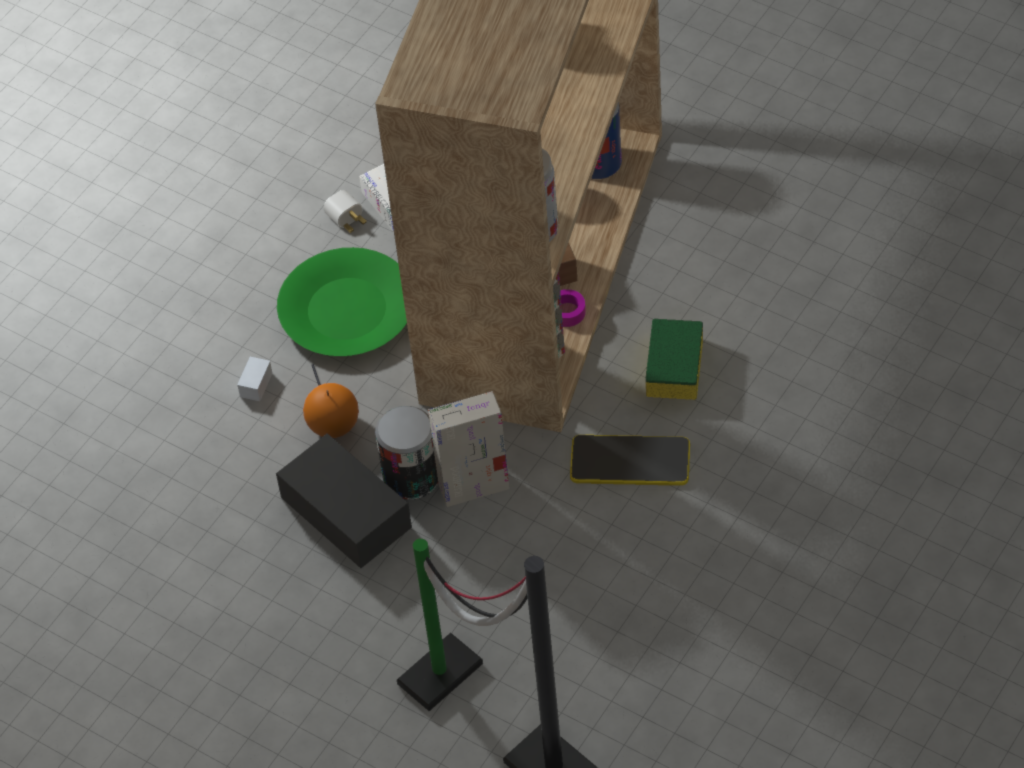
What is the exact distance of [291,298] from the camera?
12.869 ft

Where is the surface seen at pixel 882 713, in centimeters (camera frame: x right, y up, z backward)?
(44.4, -39.5, -350.3)

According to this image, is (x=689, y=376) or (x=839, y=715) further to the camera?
(x=689, y=376)

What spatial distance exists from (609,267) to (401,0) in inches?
23.71

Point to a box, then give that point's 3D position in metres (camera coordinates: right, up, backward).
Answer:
(344, 500), at (-0.210, -0.146, -3.668)

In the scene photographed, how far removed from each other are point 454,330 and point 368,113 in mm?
578

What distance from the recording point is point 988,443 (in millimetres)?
3729

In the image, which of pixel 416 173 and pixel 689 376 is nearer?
pixel 416 173

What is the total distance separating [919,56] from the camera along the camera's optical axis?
4135mm

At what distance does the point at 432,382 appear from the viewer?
12.377 ft

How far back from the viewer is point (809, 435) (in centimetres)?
375.3

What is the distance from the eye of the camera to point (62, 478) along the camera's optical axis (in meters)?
3.784

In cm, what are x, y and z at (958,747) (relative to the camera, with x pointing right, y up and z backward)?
(53.0, -43.1, -346.9)

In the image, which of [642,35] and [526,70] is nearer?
[526,70]

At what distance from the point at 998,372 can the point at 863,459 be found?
0.226 meters

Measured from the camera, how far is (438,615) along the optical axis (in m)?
3.462

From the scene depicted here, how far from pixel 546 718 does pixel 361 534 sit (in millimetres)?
406

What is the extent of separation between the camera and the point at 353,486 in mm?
3680
